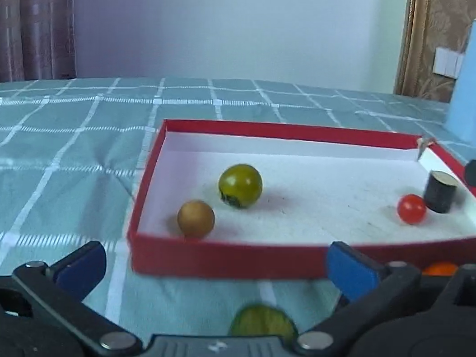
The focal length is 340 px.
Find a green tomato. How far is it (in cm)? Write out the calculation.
Location: (239, 186)
Edge pixels: (235, 165), (246, 208)
Size in pixels = √((246 - 235)² + (208 - 165)²) = 44 px
Actual size ≈ 3.5 cm
Depth = focal length × actual size / size in pixels = 340 × 3.5 / 44 = 27.0 cm
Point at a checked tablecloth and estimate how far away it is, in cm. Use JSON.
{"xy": [1, 166], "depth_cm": 30.2}
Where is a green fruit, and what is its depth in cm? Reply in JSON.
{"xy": [263, 322], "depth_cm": 14.5}
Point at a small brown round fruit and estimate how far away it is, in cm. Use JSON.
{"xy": [195, 219], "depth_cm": 22.5}
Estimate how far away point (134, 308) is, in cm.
17.7
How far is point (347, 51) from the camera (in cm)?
108.3
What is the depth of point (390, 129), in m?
0.49
